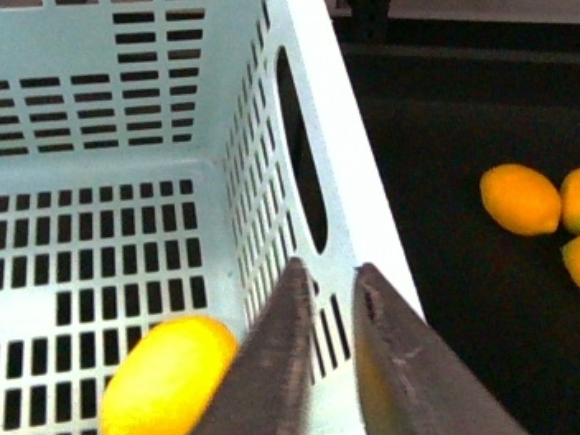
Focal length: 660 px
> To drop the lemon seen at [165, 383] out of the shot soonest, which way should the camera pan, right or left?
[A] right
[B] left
A
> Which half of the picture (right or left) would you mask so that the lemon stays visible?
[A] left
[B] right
B
